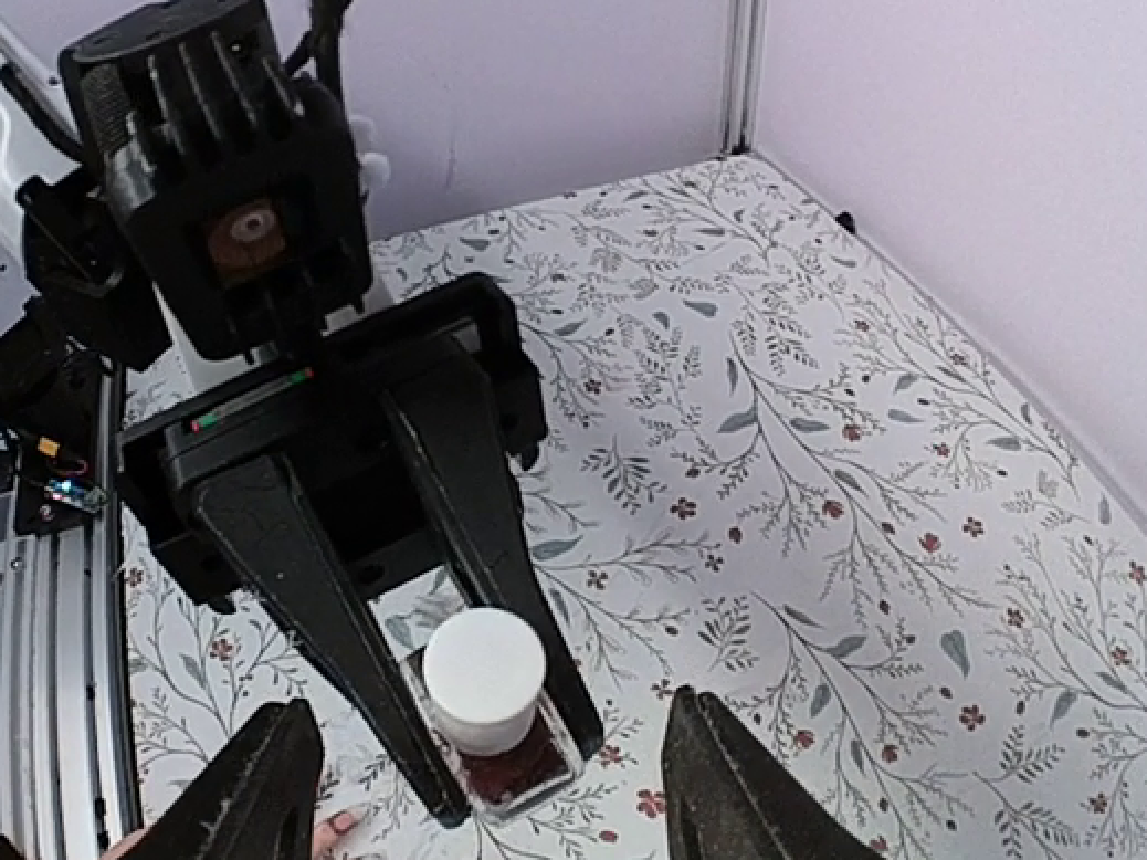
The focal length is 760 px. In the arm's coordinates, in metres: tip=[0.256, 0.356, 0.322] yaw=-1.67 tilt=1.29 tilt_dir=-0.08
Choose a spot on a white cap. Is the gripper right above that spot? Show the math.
White cap: pixel (485, 662)
Spot straight below the gripper: (485, 734)
Offset right in the picture ≈ 0.000 m
Offset up in the picture ≈ 0.005 m
Picture right, in the arm's axes = (cos(yaw), sin(yaw)) = (cos(-1.67), sin(-1.67)) = (-0.099, -0.995)
Picture up, in the arm's axes = (-sin(yaw), cos(yaw)) = (0.995, -0.099)
Move = offset right × picture right + offset up × picture up = 0.000 × (-0.099, -0.995) + 0.005 × (0.995, -0.099) = (0.005, 0.000) m
Target = tip + move = (0.256, 0.356) + (0.005, 0.000) = (0.261, 0.356) m
Length of the move = √(0.005² + 0.000²) = 0.005 m
Lined up (within 0.02 m)? 0.005 < 0.02, so yes
